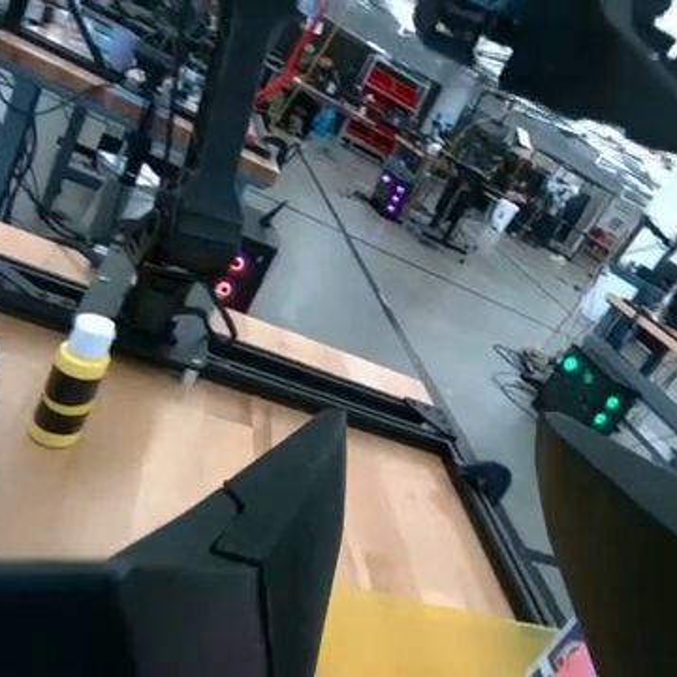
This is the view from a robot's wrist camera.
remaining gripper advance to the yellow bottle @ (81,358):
11.3 in
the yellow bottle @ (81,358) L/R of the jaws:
Left
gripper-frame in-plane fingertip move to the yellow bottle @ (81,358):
Left 8.8 in and down 4.2 in
